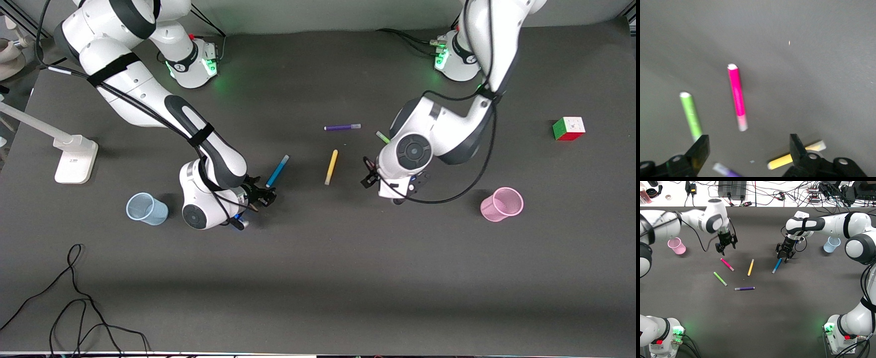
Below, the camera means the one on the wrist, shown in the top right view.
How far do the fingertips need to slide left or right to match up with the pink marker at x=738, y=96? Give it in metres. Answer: 0.028m to the left
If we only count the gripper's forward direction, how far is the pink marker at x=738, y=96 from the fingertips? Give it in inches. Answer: ~3.8in
